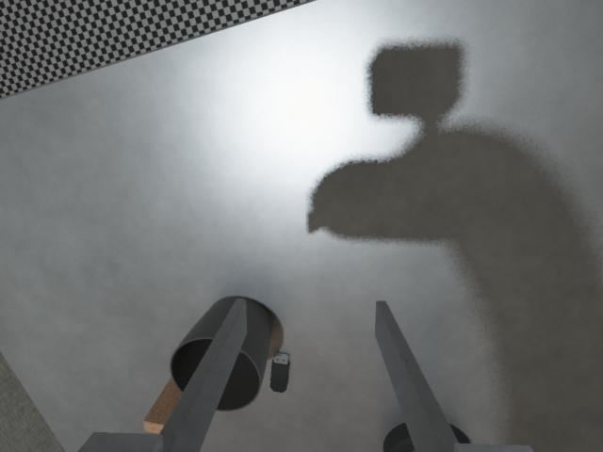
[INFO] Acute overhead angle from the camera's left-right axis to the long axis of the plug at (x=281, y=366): 85 degrees
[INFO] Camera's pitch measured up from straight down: 22 degrees
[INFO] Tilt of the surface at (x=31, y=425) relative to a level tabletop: 90 degrees
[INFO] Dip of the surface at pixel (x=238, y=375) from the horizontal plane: 85 degrees
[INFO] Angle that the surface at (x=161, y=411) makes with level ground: 90 degrees
